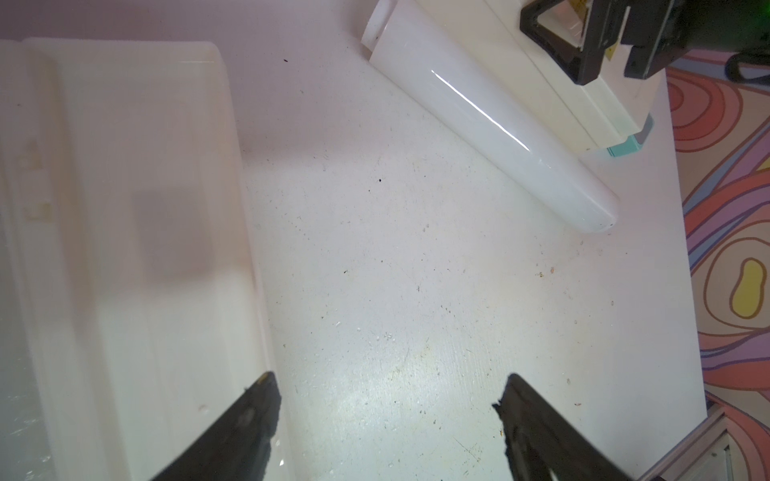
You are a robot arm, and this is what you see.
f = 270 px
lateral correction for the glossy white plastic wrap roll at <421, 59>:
right
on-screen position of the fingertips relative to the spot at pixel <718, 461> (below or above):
above
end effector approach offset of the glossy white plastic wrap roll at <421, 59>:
19.8 centimeters
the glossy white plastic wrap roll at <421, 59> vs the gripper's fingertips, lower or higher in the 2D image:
higher
